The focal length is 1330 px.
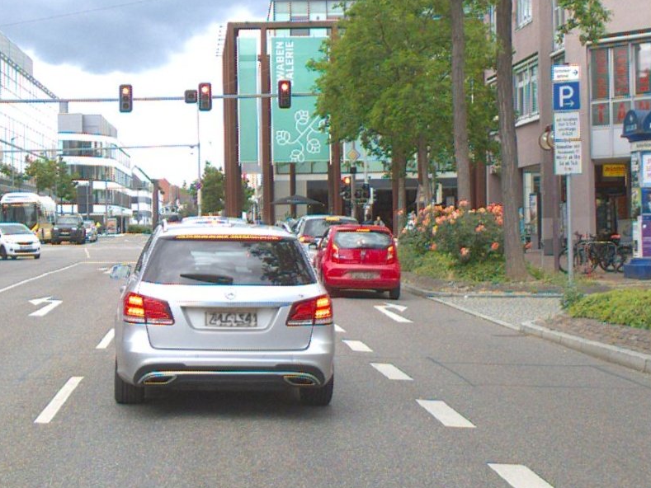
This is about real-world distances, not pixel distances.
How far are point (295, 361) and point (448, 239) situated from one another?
21.5 m

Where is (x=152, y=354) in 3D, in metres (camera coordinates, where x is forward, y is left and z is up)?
(10.03, 1.31, -0.79)

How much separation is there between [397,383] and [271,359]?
8.89 ft

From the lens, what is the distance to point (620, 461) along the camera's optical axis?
8.81 meters

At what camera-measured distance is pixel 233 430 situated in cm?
964

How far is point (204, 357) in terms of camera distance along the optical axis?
10.1 metres

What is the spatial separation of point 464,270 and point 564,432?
21.5 metres

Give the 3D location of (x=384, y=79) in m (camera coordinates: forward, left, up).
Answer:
(44.64, -1.95, 5.25)

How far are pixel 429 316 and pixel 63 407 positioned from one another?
12353mm

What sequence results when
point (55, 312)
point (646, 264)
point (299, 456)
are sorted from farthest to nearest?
point (646, 264) > point (55, 312) > point (299, 456)

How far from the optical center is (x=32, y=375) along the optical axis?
510 inches

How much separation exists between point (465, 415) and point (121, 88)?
137 ft

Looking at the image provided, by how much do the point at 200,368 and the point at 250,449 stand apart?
4.30 feet

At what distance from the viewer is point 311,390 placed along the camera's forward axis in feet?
35.5

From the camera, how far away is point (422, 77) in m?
42.1

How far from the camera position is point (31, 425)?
31.6 feet

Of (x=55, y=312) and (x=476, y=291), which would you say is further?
(x=476, y=291)

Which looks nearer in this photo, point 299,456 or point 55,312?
point 299,456

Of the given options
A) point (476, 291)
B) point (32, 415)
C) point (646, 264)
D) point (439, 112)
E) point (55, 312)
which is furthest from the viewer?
point (439, 112)

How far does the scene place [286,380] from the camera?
10112 millimetres

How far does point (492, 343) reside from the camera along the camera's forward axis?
17538 mm

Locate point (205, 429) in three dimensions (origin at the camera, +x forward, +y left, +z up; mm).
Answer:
(9665, 869, -1291)
